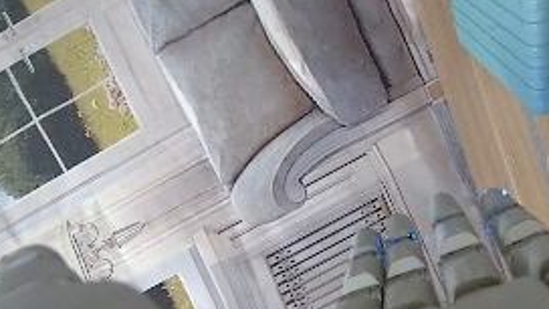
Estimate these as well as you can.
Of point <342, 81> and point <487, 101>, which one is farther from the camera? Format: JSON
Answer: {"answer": "point <342, 81>"}
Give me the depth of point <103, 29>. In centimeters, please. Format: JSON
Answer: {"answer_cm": 68.2}
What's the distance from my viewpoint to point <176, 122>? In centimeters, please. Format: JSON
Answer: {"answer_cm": 67.2}
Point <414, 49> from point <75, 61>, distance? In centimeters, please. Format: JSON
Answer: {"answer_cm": 47.8}
